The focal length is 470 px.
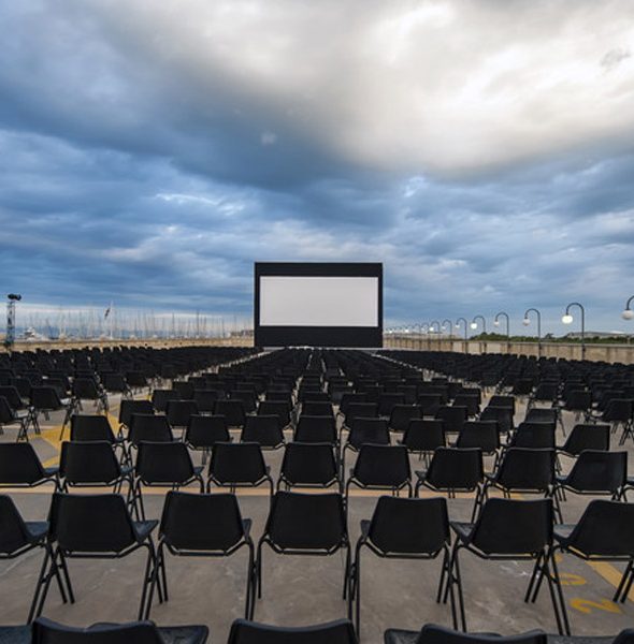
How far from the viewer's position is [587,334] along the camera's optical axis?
38719 mm

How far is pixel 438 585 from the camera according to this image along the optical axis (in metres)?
3.08

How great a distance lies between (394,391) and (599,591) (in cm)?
593

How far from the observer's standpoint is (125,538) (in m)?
2.66

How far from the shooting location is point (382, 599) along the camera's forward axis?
294 centimetres

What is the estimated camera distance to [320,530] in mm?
2768

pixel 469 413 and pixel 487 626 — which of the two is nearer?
pixel 487 626

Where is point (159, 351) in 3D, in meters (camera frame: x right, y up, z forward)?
(-7.19, -1.35, 21.52)

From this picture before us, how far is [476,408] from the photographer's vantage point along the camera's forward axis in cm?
751

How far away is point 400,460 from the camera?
3.95 m

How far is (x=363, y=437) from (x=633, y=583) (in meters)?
2.75

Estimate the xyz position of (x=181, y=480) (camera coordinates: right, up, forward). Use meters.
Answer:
(-1.15, -1.34, 3.99)

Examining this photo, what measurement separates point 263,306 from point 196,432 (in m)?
30.1

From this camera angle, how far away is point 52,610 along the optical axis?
275cm

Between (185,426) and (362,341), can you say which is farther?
(362,341)

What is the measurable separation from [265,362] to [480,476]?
1242cm

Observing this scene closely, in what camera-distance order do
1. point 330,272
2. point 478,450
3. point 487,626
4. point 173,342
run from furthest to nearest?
point 173,342 → point 330,272 → point 478,450 → point 487,626

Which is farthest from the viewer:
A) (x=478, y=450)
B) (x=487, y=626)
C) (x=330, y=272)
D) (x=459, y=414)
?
(x=330, y=272)

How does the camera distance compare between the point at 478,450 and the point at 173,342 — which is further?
the point at 173,342

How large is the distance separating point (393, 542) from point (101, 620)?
1.71 meters

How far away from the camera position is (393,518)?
106 inches

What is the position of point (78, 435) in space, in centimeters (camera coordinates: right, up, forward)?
(-252, -120, 499)

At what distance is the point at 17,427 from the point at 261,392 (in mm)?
4373
